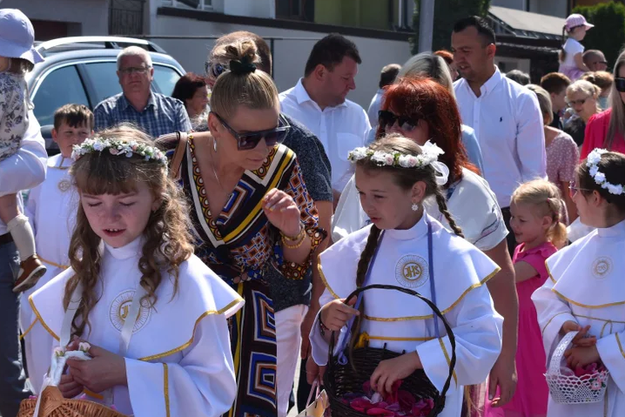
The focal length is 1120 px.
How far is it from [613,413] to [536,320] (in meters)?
1.18

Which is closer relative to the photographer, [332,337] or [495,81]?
[332,337]

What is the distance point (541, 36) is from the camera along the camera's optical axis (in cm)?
3322

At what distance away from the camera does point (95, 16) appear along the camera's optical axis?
58.0 ft

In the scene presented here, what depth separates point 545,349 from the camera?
208 inches

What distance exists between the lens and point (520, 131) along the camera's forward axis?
23.7ft

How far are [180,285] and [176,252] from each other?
10cm

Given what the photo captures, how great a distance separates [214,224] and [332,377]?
718mm

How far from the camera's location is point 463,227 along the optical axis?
458 centimetres

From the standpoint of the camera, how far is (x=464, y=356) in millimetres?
3926

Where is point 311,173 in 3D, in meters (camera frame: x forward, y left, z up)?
(4.81, 0.01, 0.15)

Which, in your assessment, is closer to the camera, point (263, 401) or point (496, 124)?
point (263, 401)

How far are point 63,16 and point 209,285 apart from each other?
14.1 meters

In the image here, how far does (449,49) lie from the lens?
80.0 ft

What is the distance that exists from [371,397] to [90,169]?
1301 mm

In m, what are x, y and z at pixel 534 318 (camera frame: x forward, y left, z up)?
(6.01, -1.20, -0.59)

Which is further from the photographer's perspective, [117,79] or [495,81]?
[117,79]

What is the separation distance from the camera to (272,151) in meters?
4.24

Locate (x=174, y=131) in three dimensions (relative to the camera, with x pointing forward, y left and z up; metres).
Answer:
(6.96, 0.85, 0.48)

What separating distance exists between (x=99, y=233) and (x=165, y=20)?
699 inches

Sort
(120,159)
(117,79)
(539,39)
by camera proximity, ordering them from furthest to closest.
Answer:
(539,39) → (117,79) → (120,159)

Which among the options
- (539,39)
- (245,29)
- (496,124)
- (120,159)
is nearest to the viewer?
(120,159)

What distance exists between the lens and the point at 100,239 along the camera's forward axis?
3.56 m
